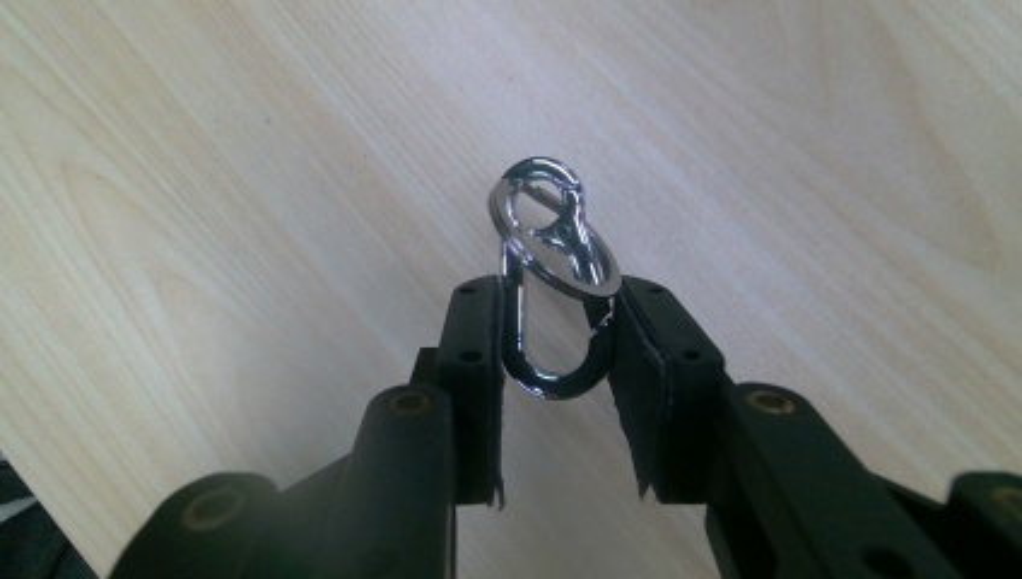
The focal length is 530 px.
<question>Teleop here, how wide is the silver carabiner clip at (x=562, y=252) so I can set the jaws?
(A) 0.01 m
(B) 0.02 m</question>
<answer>B</answer>
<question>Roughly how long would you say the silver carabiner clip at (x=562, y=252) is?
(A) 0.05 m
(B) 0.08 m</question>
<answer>A</answer>
